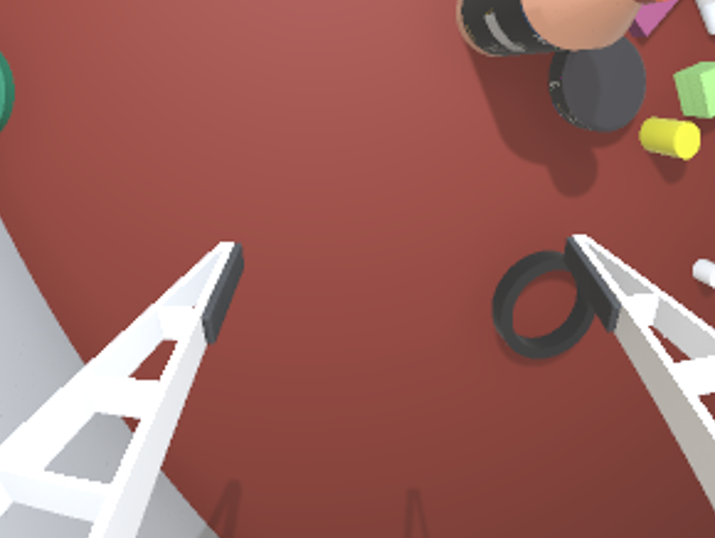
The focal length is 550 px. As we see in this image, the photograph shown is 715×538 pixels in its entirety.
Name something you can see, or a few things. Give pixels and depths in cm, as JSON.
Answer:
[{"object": "battery", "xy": [711, 6], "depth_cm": 39.7}, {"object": "cylinder", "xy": [671, 136], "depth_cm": 40.6}, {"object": "cap", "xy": [708, 272], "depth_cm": 48.5}, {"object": "can", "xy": [597, 85], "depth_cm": 39.7}, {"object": "cube", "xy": [706, 90], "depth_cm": 40.4}]

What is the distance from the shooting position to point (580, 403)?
0.543 meters

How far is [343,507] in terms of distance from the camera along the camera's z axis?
0.549 m

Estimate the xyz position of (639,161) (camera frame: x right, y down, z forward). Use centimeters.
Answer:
(26.3, -8.9, 46.1)

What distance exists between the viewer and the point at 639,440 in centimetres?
57.8

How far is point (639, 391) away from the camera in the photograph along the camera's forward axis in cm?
55.2

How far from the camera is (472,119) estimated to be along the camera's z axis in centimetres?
43.0

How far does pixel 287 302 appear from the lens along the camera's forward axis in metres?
0.463

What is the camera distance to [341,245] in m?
0.452

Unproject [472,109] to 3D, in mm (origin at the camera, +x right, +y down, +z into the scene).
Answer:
(94, -127, 427)

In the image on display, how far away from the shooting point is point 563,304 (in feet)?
1.636
